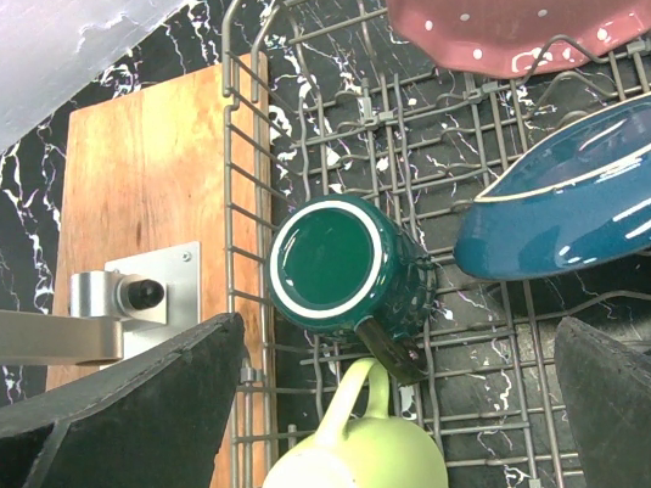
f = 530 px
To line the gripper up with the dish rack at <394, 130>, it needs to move 0.2 inches to the left.
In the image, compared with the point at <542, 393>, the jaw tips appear higher.
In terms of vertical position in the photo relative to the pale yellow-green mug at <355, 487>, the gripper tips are further up.
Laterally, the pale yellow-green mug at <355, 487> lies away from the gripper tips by 0.8 inches to the left.
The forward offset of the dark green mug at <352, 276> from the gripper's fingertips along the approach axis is 3.9 inches.
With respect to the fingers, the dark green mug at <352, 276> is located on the left.
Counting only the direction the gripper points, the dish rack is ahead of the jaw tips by 10.5 inches.
